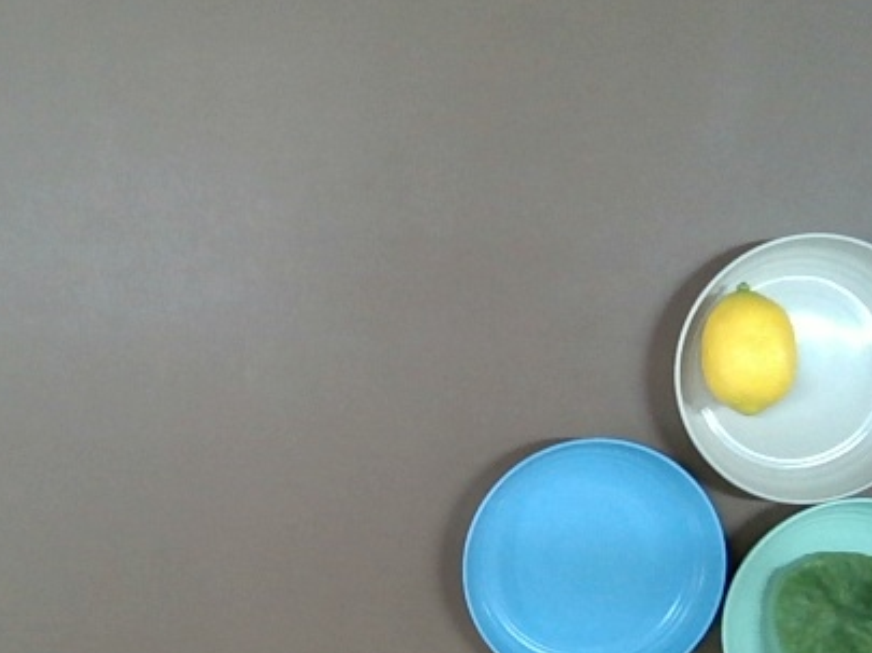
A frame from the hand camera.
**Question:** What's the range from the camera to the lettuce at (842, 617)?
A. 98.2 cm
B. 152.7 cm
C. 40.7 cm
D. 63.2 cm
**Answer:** D

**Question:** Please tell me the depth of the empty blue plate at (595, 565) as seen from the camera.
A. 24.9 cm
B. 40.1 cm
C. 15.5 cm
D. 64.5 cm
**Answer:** D

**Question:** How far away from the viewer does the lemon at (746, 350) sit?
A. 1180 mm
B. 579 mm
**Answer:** B

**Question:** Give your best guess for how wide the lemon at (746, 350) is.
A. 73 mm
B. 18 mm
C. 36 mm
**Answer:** A

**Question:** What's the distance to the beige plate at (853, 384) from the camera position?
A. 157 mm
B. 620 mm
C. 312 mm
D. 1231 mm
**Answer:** B

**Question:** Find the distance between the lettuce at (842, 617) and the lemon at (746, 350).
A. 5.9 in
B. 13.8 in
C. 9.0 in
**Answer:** C

